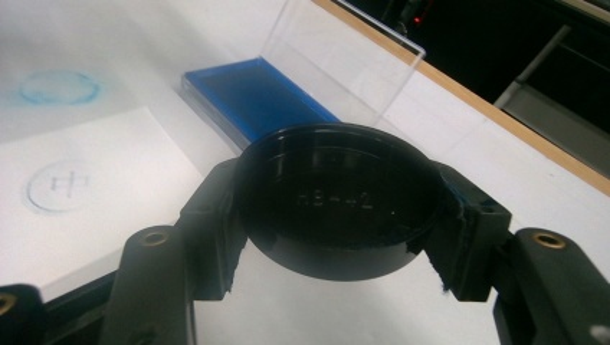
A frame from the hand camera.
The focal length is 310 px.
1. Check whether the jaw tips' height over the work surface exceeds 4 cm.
Yes.
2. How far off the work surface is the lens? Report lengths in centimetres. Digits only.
16.8
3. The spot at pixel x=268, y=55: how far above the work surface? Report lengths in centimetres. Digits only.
2.0
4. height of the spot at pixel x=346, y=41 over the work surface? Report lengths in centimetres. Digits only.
6.5
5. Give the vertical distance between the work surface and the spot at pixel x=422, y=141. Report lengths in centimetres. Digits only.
0.0
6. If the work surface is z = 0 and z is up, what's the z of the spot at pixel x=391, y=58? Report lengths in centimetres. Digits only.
7.3
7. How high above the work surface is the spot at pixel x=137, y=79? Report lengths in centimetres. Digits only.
0.0
